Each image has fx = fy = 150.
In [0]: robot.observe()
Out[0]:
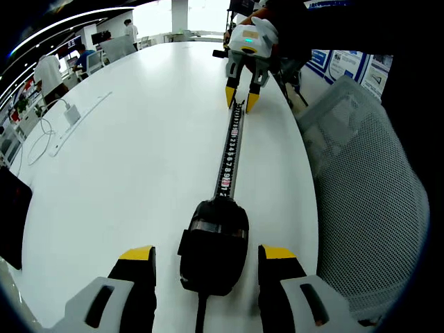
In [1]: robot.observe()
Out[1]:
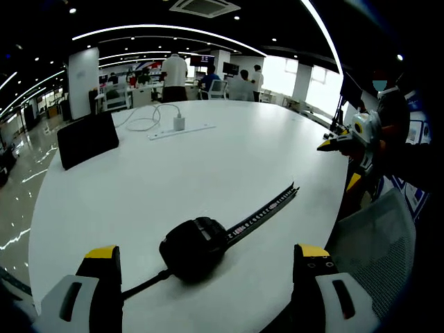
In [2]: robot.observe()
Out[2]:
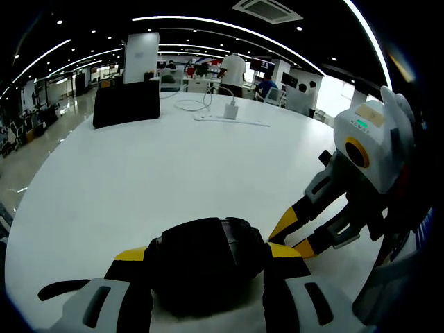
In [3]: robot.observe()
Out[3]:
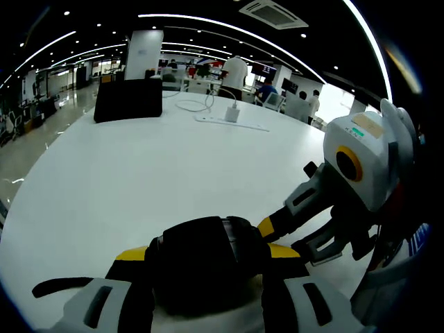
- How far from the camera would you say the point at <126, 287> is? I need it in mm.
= 45
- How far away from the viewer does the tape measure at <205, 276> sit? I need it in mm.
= 64
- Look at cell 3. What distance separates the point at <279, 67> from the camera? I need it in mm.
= 4802
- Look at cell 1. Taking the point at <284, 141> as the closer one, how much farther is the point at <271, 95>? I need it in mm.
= 4407
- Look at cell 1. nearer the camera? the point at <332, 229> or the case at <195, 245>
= case at <195, 245>
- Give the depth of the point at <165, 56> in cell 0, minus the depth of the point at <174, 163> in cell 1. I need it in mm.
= 244
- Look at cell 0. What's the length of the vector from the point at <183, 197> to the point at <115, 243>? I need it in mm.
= 113
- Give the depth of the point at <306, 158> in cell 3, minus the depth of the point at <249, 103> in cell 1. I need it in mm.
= -941
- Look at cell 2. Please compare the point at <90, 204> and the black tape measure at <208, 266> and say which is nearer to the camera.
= black tape measure at <208, 266>
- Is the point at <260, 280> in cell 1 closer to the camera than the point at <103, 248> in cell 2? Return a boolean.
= false
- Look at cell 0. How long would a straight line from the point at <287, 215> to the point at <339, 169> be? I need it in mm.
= 147
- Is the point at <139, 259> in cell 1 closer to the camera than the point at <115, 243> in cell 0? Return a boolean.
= false
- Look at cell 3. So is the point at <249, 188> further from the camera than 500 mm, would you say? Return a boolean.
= false
